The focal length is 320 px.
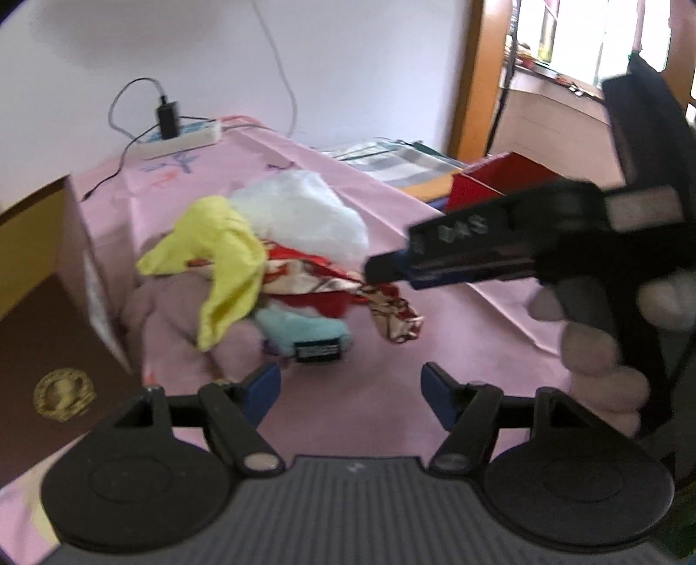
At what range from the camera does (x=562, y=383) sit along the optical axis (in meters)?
0.205

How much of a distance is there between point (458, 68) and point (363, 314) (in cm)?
129.0

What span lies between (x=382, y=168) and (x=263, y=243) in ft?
1.676

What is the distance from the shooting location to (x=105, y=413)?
15.4 centimetres

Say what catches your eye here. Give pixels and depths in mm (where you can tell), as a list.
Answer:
- pink plush (173,322): 191 mm
- light blue plush (299,330): 199 mm
- brown cardboard box (44,330)
- red patterned cloth (313,278): 207 mm
- yellow cloth (221,260): 189 mm

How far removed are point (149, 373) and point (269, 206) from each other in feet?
0.521

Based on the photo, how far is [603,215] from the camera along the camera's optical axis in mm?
87

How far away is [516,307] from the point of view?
0.857 feet

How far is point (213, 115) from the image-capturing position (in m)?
0.607

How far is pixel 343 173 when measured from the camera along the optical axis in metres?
0.431

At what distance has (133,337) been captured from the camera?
0.186 meters

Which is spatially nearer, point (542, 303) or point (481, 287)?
point (542, 303)

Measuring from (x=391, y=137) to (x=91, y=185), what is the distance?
3.099 feet

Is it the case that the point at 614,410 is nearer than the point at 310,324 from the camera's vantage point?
Yes

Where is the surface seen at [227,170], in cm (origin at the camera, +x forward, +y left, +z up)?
(43.2, 19.7, 17.9)

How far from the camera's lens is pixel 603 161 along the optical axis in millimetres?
1613

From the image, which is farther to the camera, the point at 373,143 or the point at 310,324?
the point at 373,143

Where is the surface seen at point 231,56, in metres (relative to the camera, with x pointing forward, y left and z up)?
(0.540, 0.285, 0.519)
